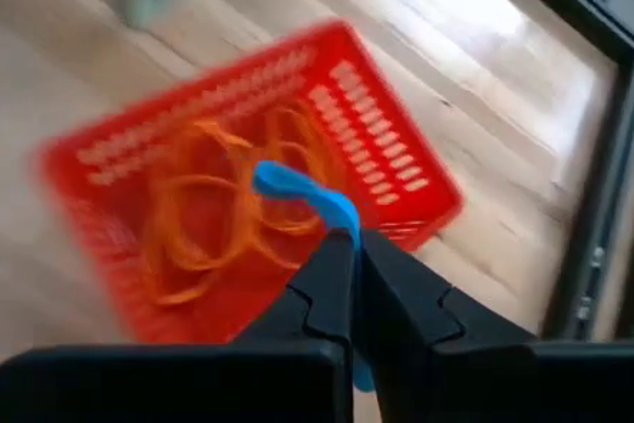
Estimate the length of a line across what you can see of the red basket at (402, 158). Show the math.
Physical size ≈ 15.1 cm
Opposite edges: (94, 262), (404, 112)
Size in pixels = √((404 - 94)² + (262 - 112)²) = 344 px
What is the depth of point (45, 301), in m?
0.20
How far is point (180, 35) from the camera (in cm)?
26.1
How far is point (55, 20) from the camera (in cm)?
23.9
